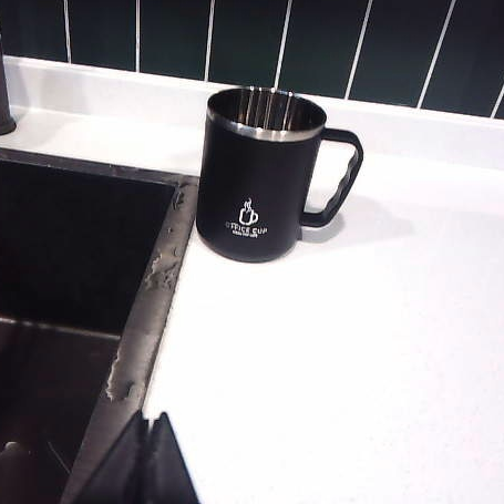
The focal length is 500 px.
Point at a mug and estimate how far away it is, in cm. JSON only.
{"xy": [265, 133], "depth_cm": 32.4}
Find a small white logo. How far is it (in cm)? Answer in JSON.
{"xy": [247, 215], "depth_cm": 35.9}
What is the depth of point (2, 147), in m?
0.494
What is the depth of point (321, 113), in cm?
35.7
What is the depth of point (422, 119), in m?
0.539
